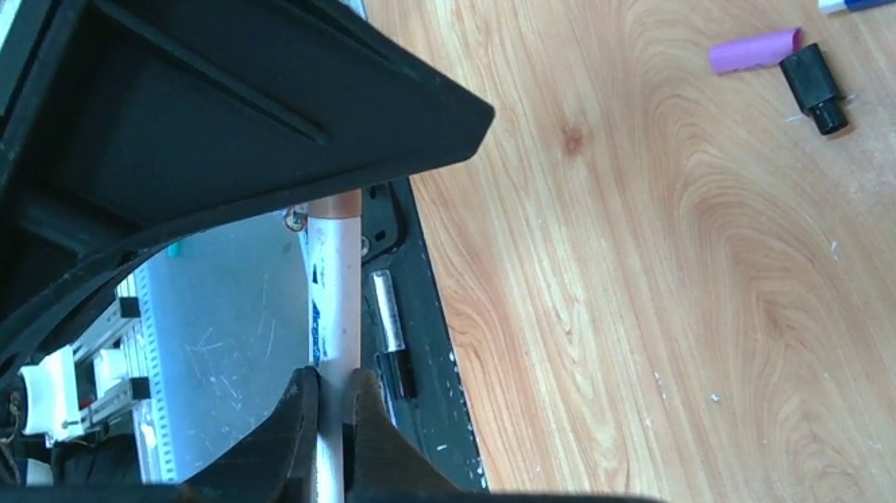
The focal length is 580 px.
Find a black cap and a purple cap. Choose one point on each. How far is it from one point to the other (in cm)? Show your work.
Black cap: at (807, 72), depth ≈ 21.7 cm
Purple cap: at (756, 51), depth ≈ 23.3 cm
Difference in the image plane ≈ 1.7 cm
Depth difference = 23.3 − 21.7 = 1.6 cm
Total distance = √(difference in the image plane² + depth difference²) = √(1.7² + 1.6²) = 2.3 cm
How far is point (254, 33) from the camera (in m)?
0.110
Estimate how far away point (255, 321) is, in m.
0.547
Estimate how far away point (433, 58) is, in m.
0.377
